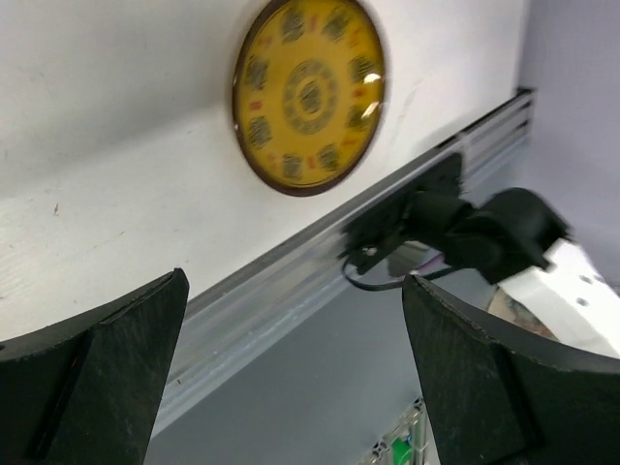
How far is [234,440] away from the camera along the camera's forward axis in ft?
1.325

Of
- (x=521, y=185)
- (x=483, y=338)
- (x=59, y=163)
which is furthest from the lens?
(x=521, y=185)

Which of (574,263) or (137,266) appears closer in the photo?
(137,266)

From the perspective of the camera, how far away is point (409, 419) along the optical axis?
0.728 metres

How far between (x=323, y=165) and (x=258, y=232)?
8.0 cm

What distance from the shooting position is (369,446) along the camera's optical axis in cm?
66.8

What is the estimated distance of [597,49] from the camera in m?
0.465

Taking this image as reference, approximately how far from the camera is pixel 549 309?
0.334 metres

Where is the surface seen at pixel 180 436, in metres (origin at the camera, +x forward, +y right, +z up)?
(0.348, -0.119, -0.187)

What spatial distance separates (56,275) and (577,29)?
613 mm

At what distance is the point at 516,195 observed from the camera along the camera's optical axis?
363 mm

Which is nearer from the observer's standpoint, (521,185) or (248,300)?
(248,300)

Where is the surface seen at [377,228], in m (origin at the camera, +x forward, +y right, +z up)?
(0.412, 0.074, 0.007)

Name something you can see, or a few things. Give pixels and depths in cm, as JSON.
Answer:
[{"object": "metal rail", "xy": [291, 281], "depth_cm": 36.6}]

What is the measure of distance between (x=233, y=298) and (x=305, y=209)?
0.101 meters

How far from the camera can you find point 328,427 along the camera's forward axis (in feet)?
1.755

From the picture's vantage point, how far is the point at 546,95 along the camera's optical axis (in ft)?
1.751

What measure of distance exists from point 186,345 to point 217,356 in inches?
1.51
